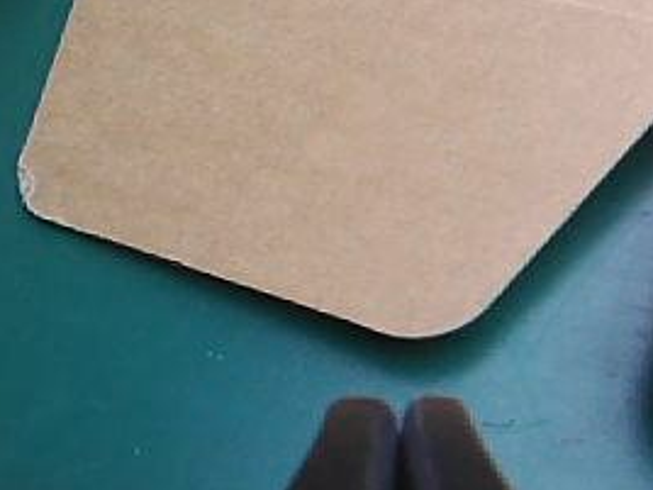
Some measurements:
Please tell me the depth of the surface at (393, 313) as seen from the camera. 10.4 inches.
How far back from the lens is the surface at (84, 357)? 10.6 inches.
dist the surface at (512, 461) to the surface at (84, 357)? 3.8 inches.
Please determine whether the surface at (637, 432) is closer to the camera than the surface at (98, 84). Yes.
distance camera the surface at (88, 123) 11.9 inches.
